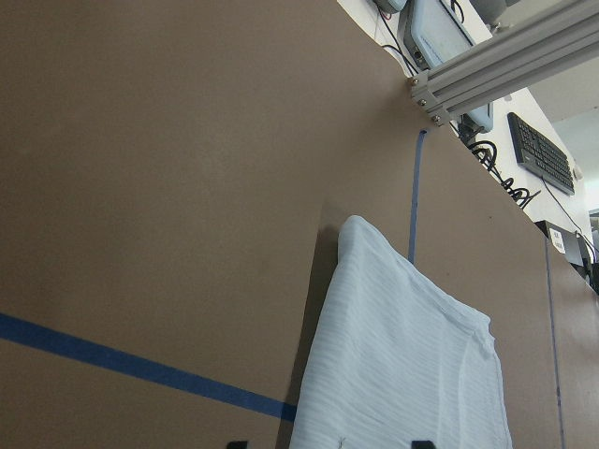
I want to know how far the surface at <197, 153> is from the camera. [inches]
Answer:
11.3
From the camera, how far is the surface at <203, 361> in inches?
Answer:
10.0
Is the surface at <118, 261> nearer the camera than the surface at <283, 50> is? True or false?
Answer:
true
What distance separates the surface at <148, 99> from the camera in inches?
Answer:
10.7
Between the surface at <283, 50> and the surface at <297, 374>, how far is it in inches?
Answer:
10.5
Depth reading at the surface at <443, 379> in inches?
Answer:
16.5
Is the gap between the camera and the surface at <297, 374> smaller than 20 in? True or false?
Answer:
true
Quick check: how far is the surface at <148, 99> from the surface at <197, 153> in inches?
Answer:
1.7
